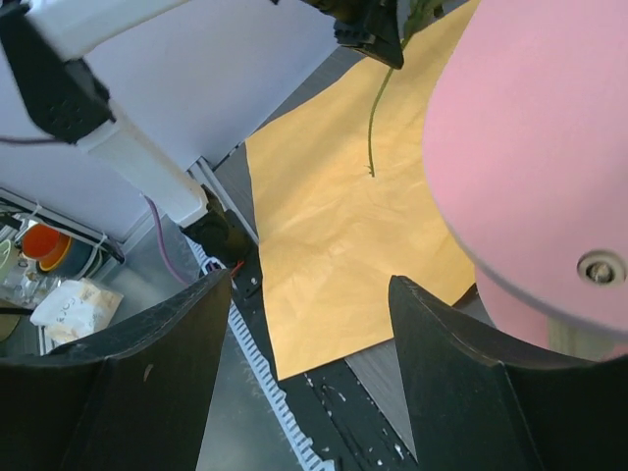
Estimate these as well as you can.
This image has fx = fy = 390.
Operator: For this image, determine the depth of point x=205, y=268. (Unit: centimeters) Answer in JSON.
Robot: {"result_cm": 73.7}
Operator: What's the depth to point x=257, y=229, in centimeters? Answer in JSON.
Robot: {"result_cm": 71.3}
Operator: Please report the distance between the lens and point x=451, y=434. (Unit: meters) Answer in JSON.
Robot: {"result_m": 0.082}
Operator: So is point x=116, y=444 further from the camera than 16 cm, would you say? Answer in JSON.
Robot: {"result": false}
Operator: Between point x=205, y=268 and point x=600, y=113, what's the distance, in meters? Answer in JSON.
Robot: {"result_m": 0.684}
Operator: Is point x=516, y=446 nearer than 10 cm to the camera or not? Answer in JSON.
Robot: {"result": true}
